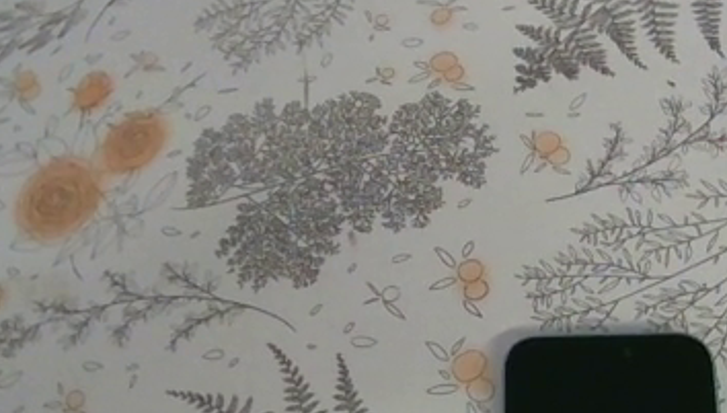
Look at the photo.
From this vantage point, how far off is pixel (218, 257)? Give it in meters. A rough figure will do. About 0.36 meters.
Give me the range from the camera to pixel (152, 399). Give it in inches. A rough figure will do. Maybe 13 inches.
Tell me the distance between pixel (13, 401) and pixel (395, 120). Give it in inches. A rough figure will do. The distance is about 8 inches.
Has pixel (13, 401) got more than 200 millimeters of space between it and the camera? yes
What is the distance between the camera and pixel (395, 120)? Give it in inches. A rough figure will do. Estimated at 15 inches.
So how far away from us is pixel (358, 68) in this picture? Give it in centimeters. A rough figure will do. Roughly 39 centimeters.
